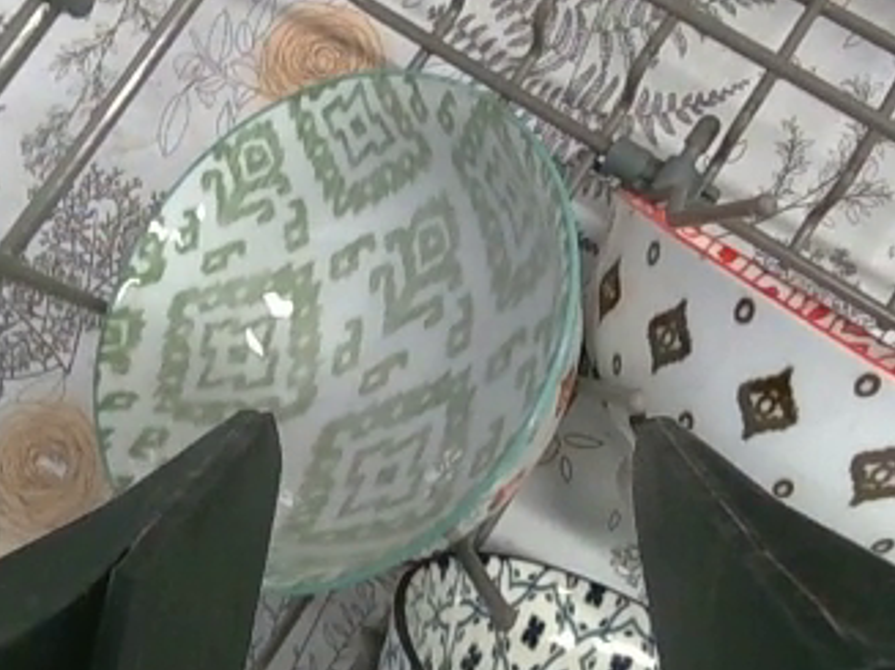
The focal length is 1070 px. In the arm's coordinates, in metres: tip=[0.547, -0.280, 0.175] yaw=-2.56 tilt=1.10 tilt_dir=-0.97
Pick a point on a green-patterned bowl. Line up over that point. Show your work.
Green-patterned bowl: pixel (354, 272)
Going straight down, the gripper lands at: (476, 455)
Offset right in the picture ≈ -0.031 m
Offset up in the picture ≈ 0.047 m
Picture right, in the arm's axes = (cos(yaw), sin(yaw)) = (cos(-2.56), sin(-2.56)) = (-0.836, -0.549)
Picture up, in the arm's axes = (-sin(yaw), cos(yaw)) = (0.549, -0.836)
Move = offset right * picture right + offset up * picture up = -0.031 * (-0.836, -0.549) + 0.047 * (0.549, -0.836) = (0.052, -0.022) m
Goal = tip + move = (0.547, -0.280) + (0.052, -0.022) = (0.599, -0.302) m
Length of the move = sqrt(0.052^2 + (-0.022)^2) = 0.056 m
Already lined up (within 0.02 m)? 0.056 >= 0.02, so no
